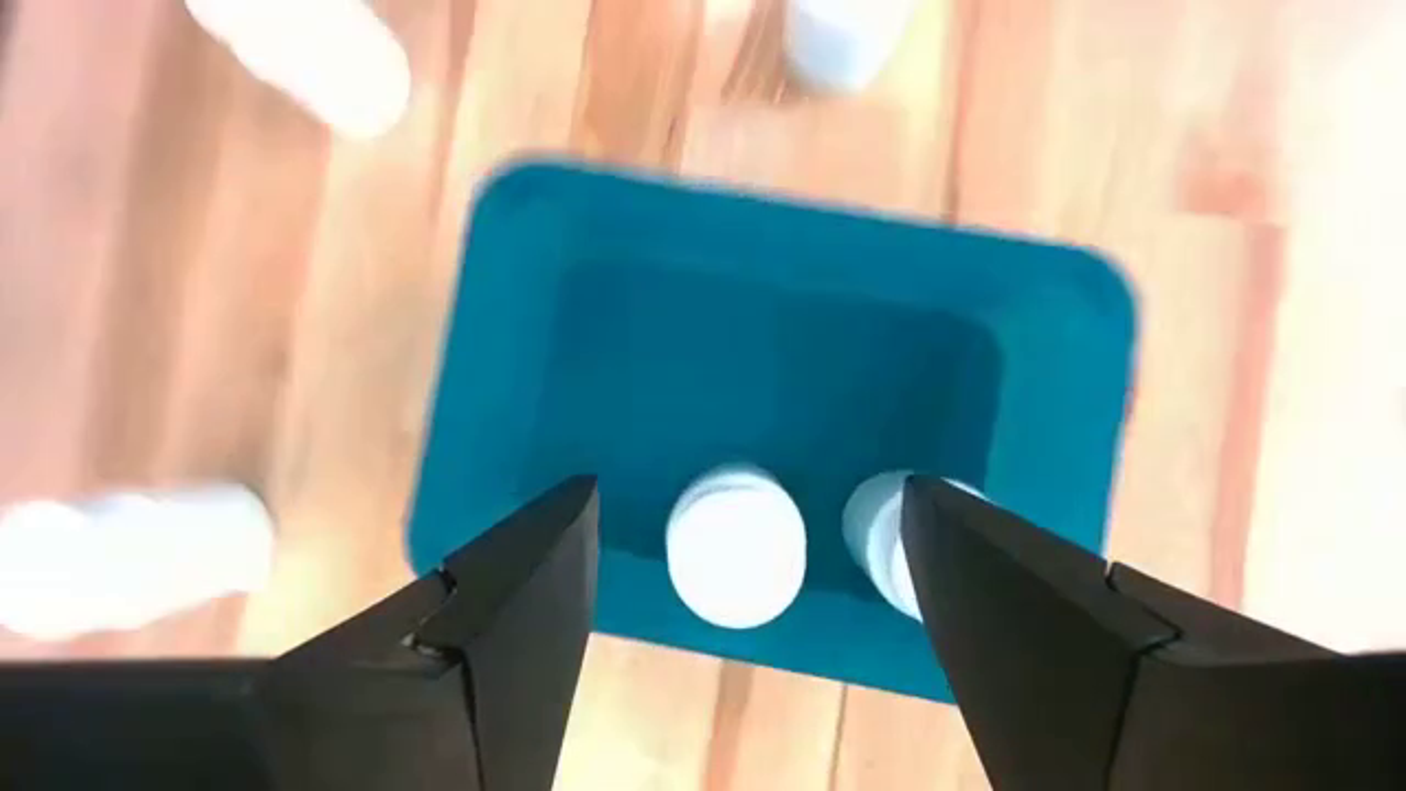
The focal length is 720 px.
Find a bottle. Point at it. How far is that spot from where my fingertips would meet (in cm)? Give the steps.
Where the fingertips would meet: at (769, 514), depth ≈ 10.9 cm
Bottle: at (734, 535), depth ≈ 18.9 cm
Forward = object depth - fingertip depth = 18.9 - 10.9 = 8.0 cm
Right of the fingertips ≈ -0.1 cm
Down from the fingertips ≈ 1.9 cm
Total distance = √(forward² + right² + down²) = √(8.0² + (-0.1)² + 1.9²) = 8.2 cm
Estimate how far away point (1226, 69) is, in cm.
26.4
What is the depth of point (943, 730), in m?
0.251
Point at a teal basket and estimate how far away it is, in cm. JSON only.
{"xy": [699, 328], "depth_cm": 26.0}
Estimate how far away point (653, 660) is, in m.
0.257
